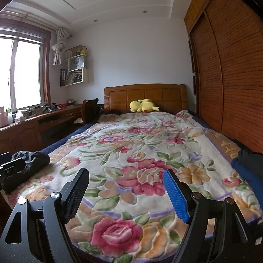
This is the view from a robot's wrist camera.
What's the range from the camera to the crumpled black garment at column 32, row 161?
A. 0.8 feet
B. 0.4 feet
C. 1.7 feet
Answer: C
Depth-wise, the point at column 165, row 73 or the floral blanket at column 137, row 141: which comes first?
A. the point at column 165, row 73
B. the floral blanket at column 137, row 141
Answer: B
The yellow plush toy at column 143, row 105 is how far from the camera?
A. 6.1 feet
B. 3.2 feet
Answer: A
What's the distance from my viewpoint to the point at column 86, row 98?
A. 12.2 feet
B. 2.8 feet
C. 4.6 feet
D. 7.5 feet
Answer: D
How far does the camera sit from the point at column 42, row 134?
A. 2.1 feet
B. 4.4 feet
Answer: B
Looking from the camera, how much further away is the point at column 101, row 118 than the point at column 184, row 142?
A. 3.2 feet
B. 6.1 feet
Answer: A
